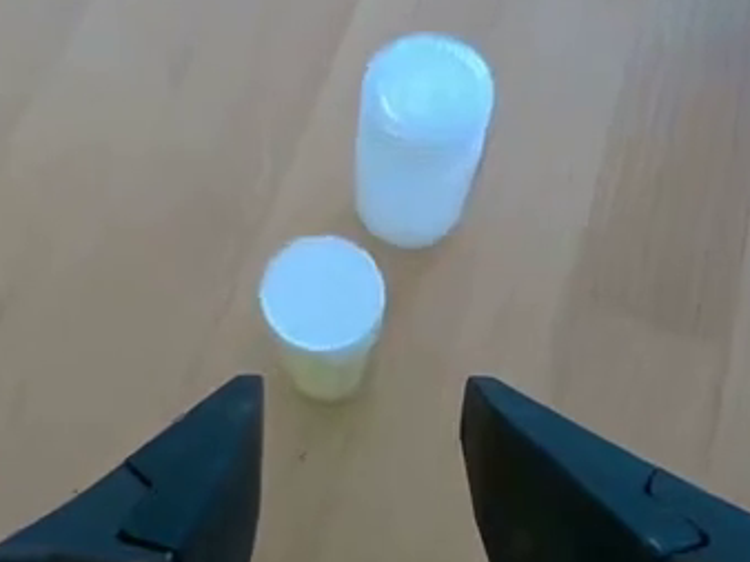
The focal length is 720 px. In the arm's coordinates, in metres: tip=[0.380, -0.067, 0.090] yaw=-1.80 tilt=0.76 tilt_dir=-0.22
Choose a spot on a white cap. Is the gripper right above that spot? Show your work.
White cap: at (322, 281)
Where the gripper would land: (337, 506)
Error right in the picture: about -0.005 m
Error up in the picture: about 0.039 m
Picture right, in the arm's axes = (cos(yaw), sin(yaw)) = (cos(-1.80), sin(-1.80)) = (-0.227, -0.974)
Picture up, in the arm's axes = (-sin(yaw), cos(yaw)) = (0.974, -0.227)
Move = error right * picture right + error up * picture up = -0.005 * (-0.227, -0.974) + 0.039 * (0.974, -0.227) = (0.039, -0.004) m
Goal = tip + move = (0.380, -0.067) + (0.039, -0.004) = (0.419, -0.071) m
Distance to move = sqrt(0.039^2 + (-0.004)^2) = 0.039 m
Lined up (within 0.02 m)? 0.039 >= 0.02, so no
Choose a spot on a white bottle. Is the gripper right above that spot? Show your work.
White bottle: at (427, 89)
Where the gripper would land: (337, 506)
Error right in the picture: about 0.020 m
Error up in the picture: about 0.086 m
Picture right, in the arm's axes = (cos(yaw), sin(yaw)) = (cos(-1.80), sin(-1.80)) = (-0.227, -0.974)
Picture up, in the arm's axes = (-sin(yaw), cos(yaw)) = (0.974, -0.227)
Move = error right * picture right + error up * picture up = 0.020 * (-0.227, -0.974) + 0.086 * (0.974, -0.227) = (0.079, -0.039) m
Goal = tip + move = (0.380, -0.067) + (0.079, -0.039) = (0.459, -0.106) m
Distance to move = sqrt(0.079^2 + (-0.039)^2) = 0.088 m
Lined up (within 0.02 m)? 0.088 >= 0.02, so no
